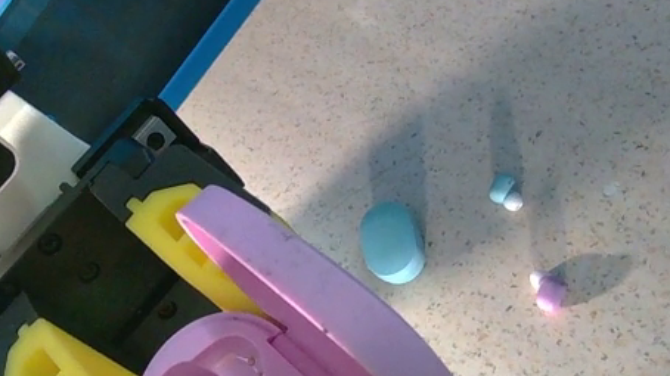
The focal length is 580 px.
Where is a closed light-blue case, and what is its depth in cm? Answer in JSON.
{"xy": [390, 244], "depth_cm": 40.3}
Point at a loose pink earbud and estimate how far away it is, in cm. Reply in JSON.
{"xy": [549, 289], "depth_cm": 33.7}
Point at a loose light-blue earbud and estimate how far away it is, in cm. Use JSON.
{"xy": [505, 192], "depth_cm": 38.0}
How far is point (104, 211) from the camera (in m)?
0.16
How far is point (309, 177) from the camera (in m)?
0.51
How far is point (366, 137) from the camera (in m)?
0.49
